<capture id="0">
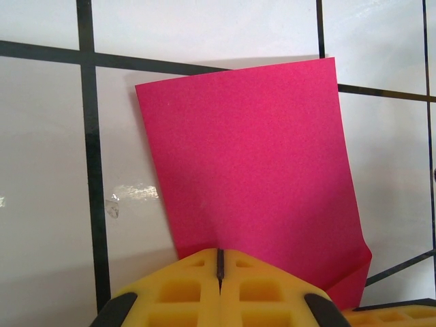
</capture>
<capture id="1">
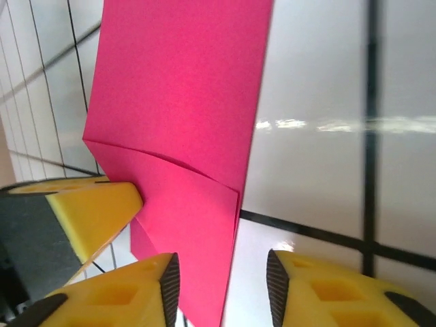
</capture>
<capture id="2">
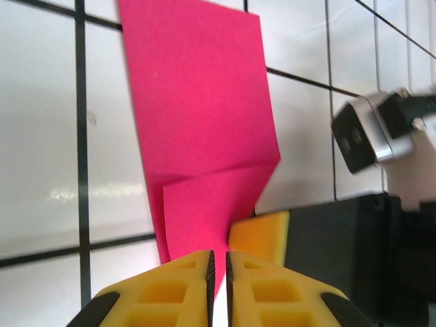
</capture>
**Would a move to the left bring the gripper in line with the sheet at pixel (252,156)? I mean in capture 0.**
nope

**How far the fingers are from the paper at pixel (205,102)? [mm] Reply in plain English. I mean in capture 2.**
92 millimeters in a straight line.

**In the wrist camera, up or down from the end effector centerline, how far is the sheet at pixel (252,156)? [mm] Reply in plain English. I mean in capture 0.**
29 millimeters up relative to the gripper axis.

